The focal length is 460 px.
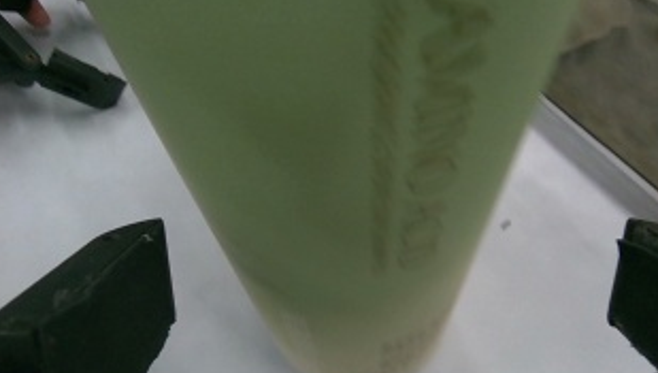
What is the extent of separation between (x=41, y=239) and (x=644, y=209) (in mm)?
297

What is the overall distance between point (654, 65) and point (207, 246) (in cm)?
21.5

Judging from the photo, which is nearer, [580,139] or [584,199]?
[584,199]

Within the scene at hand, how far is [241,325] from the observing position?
0.655 ft

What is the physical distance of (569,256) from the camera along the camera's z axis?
206 millimetres

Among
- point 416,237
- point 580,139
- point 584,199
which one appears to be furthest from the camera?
point 580,139

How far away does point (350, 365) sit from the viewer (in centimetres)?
14.6

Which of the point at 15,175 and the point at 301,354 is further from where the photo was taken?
the point at 15,175

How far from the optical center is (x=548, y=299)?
0.195 meters

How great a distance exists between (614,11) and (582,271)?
11.5 centimetres

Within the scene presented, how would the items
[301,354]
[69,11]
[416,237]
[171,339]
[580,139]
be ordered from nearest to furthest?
[416,237] < [301,354] < [171,339] < [580,139] < [69,11]

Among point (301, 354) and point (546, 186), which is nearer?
point (301, 354)

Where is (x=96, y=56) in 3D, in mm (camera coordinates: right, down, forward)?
(-154, -86, 318)

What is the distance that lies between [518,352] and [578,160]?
0.365ft

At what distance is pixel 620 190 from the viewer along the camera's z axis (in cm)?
22.4

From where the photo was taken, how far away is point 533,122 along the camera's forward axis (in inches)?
10.02

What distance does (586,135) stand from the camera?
0.799ft

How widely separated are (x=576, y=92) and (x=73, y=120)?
28.5 centimetres

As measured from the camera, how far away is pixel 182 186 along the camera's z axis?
248 mm

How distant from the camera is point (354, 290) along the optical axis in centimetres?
10.0

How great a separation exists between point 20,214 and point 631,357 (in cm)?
29.5

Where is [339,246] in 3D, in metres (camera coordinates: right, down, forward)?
(0.002, 0.011, 0.086)

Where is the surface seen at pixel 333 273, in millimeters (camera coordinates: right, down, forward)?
(1, 18, 94)
